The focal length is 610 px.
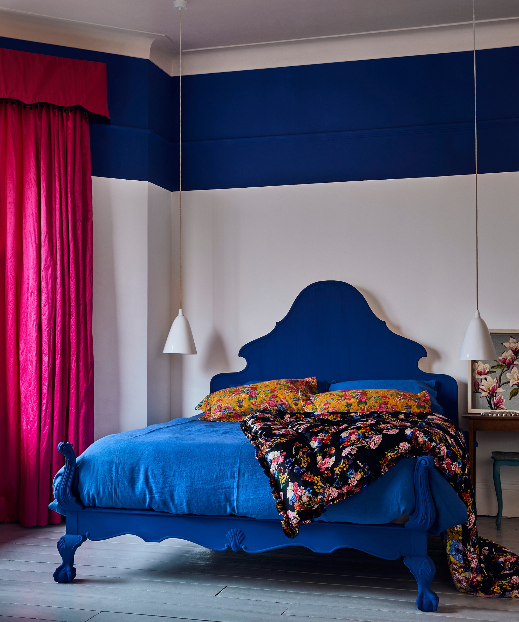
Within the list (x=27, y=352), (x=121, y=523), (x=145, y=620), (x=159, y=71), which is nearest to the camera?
(x=145, y=620)

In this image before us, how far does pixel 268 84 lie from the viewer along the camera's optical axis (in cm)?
459

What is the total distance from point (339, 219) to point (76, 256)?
1850 millimetres

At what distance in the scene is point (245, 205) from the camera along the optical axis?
460 cm

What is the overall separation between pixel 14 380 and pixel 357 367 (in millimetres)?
2266

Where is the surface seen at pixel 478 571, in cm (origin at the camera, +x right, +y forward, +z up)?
(93, 261, -111)

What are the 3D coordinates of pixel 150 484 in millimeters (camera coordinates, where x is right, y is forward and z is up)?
(-489, 2754, -780)

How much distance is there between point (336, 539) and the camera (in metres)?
2.61

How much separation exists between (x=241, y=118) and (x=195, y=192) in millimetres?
653

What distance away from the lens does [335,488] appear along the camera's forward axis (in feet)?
8.13

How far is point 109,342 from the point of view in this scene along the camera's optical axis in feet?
13.7

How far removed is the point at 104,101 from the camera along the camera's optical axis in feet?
13.7

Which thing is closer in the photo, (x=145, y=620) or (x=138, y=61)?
(x=145, y=620)

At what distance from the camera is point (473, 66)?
13.9 ft

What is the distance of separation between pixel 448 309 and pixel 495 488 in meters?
1.20

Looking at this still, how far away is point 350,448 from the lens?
252 centimetres

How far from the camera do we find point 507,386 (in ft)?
13.5

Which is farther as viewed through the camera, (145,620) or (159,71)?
(159,71)

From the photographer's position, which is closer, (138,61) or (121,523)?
(121,523)

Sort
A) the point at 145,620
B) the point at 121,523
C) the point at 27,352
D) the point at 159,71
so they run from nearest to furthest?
the point at 145,620, the point at 121,523, the point at 27,352, the point at 159,71

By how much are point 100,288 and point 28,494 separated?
1.39 m

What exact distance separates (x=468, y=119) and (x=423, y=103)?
1.08ft

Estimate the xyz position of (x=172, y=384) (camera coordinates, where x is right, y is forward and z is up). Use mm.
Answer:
(-660, 4645, -556)
